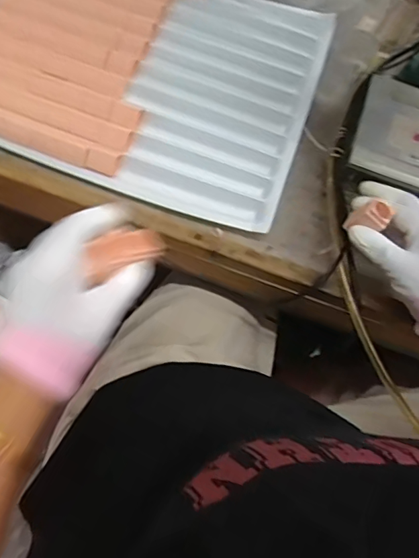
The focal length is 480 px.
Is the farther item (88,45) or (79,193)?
(88,45)

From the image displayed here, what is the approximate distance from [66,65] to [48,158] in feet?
0.365

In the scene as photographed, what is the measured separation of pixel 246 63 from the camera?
22.03 inches

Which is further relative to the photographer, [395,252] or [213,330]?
[213,330]

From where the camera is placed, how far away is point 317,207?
1.712ft

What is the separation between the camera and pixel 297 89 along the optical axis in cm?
55.6

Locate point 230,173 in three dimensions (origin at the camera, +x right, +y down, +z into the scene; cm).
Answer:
(2.2, -11.2, 51.1)

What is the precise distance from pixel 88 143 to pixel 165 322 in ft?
0.673

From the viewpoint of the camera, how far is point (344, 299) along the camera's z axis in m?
0.472

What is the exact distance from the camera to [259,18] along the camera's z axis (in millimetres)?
572

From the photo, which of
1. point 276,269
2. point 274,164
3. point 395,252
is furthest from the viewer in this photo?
point 274,164

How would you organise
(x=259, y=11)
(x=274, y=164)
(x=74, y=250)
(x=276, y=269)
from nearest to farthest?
(x=74, y=250), (x=276, y=269), (x=274, y=164), (x=259, y=11)

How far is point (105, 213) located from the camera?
0.324 meters

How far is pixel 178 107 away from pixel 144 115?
0.044 meters

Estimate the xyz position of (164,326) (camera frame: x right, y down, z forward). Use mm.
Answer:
(-49, 51, 520)

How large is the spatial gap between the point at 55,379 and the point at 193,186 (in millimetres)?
278

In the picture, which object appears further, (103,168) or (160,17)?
(160,17)

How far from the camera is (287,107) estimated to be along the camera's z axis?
546 mm

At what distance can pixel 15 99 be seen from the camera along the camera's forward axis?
485 mm

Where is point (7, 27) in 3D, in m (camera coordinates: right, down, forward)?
(-0.225, -0.280, 0.511)

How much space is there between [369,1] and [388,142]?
0.237m

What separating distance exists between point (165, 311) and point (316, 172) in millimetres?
225

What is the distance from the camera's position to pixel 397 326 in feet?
1.604
